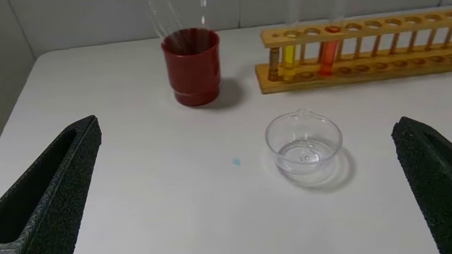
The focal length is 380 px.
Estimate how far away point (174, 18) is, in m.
0.721
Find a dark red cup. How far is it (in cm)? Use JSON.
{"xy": [192, 43], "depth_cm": 56.4}
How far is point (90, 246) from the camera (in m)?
0.406
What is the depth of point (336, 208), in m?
0.417
